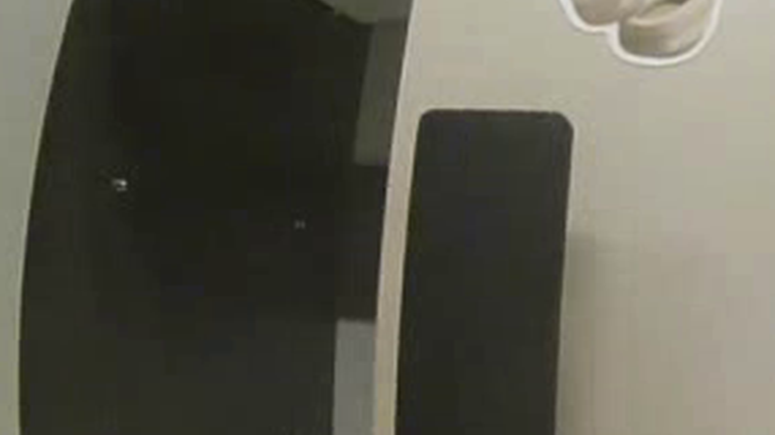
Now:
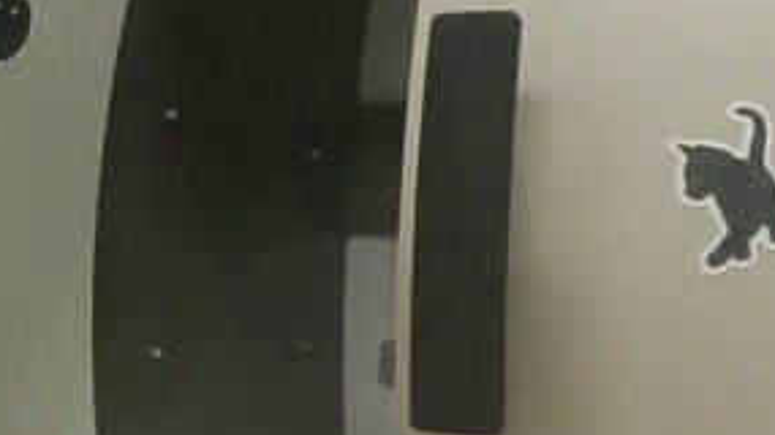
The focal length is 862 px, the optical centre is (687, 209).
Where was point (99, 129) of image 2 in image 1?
[21, 203]
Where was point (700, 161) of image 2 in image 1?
out of view
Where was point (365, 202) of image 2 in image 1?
[354, 280]
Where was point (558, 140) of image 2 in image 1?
[608, 291]
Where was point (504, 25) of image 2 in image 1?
[530, 126]
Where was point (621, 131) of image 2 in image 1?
[704, 284]
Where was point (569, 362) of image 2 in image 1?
out of view
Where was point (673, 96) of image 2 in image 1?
out of view
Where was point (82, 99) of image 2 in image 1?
out of view
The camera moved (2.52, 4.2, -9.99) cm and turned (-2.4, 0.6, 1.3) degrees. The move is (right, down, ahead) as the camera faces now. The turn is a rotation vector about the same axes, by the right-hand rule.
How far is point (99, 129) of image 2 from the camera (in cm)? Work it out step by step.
Same point in image 1: (21, 203)
Lens distortion: too large to triangulate
Depth ~ 40.6 cm
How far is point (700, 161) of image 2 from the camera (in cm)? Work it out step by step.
Same point in image 1: out of view, so can't triangulate
Depth ~ 29.3 cm
